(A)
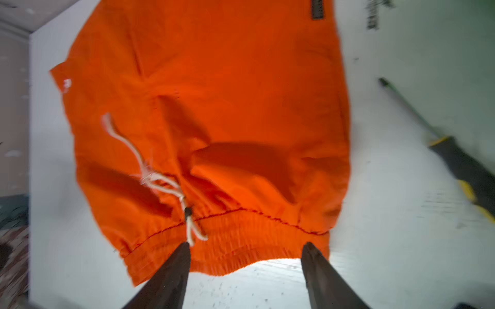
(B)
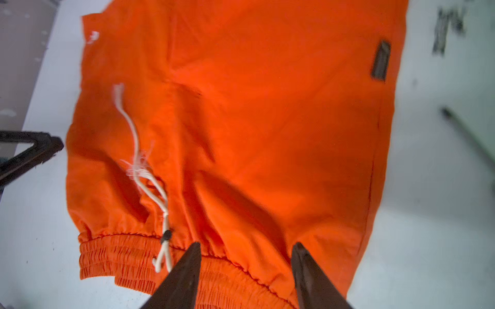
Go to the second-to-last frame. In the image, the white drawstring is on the left.
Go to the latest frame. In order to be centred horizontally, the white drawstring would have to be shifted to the right.
